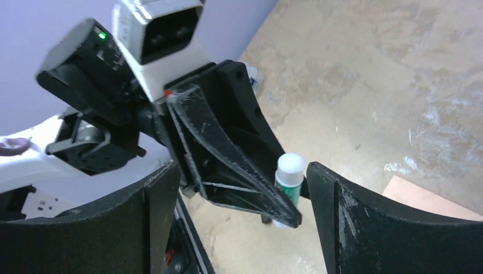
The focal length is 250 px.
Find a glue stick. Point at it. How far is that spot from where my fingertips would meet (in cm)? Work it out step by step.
Where the fingertips would meet: at (242, 184), depth ~ 14.8 cm
Glue stick: at (290, 162), depth ~ 16.6 cm
Ahead = object depth - fingertip depth = 16.6 - 14.8 = 1.8 cm
Right of the fingertips ~ 3.2 cm
Down from the fingertips ~ -1.1 cm
Straight-line distance = sqrt(ahead**2 + right**2 + down**2) = sqrt(1.8**2 + 3.2**2 + (-1.1)**2) = 3.8 cm
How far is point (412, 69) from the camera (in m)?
0.388
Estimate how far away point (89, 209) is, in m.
0.079
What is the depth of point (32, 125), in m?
0.612
